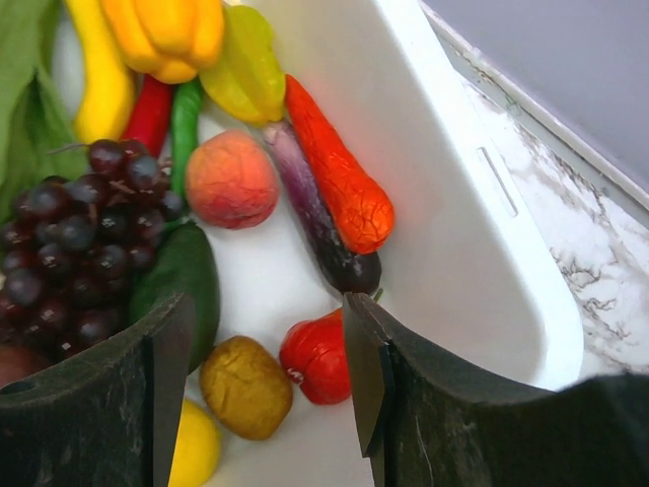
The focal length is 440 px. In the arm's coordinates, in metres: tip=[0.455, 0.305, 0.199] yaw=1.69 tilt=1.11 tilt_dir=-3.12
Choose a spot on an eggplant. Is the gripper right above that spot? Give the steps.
Eggplant: pixel (350, 269)
Spot straight below the gripper: (228, 324)
Error right in the image ≈ 0.081 m
Error up in the image ≈ 0.037 m
Image right, in the arm's axes = (cos(yaw), sin(yaw)) = (cos(1.69), sin(1.69)) = (-0.119, 0.993)
Image up, in the arm's axes = (-sin(yaw), cos(yaw)) = (-0.993, -0.119)
Move = error right · image right + error up · image up = 0.081 · (-0.119, 0.993) + 0.037 · (-0.993, -0.119) = (-0.046, 0.076) m
Target = tip + move = (0.455, 0.305) + (-0.046, 0.076) = (0.409, 0.381) m
Length of the move = √((-0.046)² + 0.076²) = 0.089 m
Lined up (within 0.02 m)? 0.089 ≥ 0.02, so no
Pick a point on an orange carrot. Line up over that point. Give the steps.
Orange carrot: pixel (356, 198)
Spot straight below the gripper: (228, 324)
Error right in the image ≈ 0.072 m
Error up in the image ≈ 0.074 m
Image right, in the arm's axes = (cos(yaw), sin(yaw)) = (cos(1.69), sin(1.69)) = (-0.119, 0.993)
Image up, in the arm's axes = (-sin(yaw), cos(yaw)) = (-0.993, -0.119)
Move = error right · image right + error up · image up = 0.072 · (-0.119, 0.993) + 0.074 · (-0.993, -0.119) = (-0.082, 0.063) m
Target = tip + move = (0.455, 0.305) + (-0.082, 0.063) = (0.373, 0.368) m
Length of the move = √((-0.082)² + 0.063²) = 0.103 m
Already lined up (within 0.02 m)? 0.103 ≥ 0.02, so no
